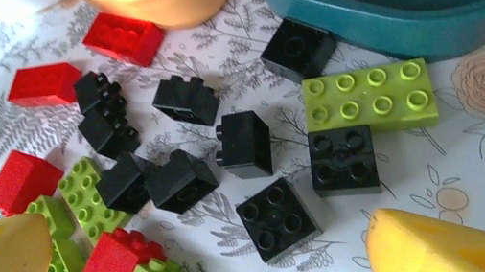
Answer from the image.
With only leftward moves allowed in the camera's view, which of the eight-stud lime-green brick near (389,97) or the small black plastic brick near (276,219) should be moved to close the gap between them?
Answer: the eight-stud lime-green brick
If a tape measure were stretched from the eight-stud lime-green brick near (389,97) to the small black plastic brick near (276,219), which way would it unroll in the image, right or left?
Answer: left
